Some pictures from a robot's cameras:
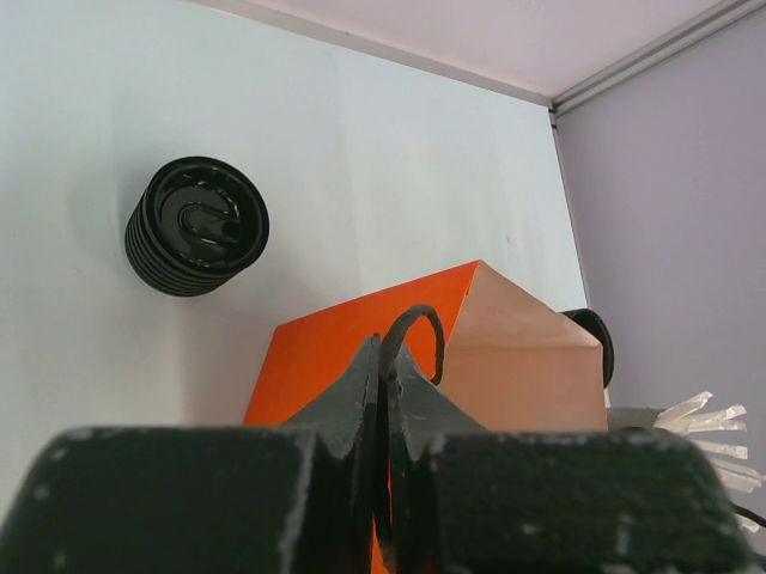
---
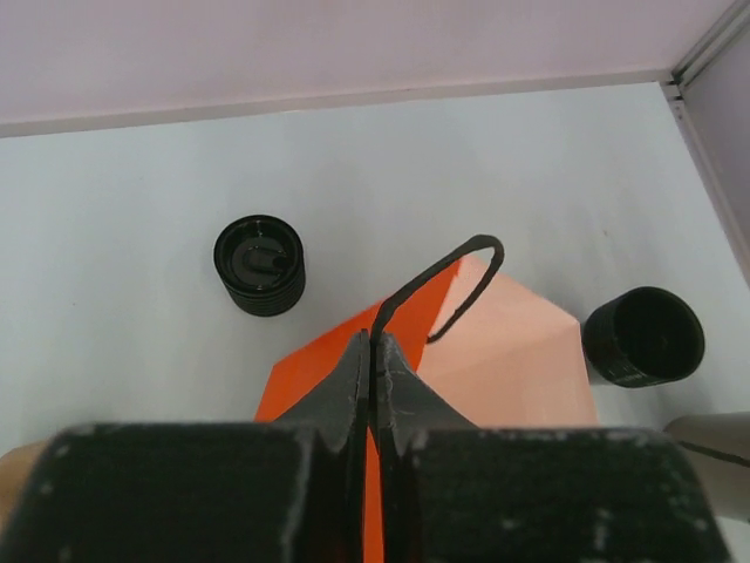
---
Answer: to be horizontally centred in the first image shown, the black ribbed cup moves right.
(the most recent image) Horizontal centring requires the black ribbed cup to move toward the right.
